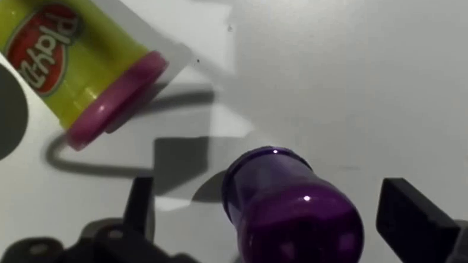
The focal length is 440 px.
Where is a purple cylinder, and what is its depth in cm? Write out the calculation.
Pixel: (298, 232)
Edge pixels: (237, 238), (348, 199)
Span in the image = √((348 − 237)² + (238 − 199)²) = 118 px
True span ≈ 3.9 cm
Distance = focal length × true span ÷ span in the image = 440 × 3.9 ÷ 118 = 14.5 cm
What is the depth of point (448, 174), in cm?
21.7
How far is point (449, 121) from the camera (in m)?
0.211
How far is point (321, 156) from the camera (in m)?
0.211
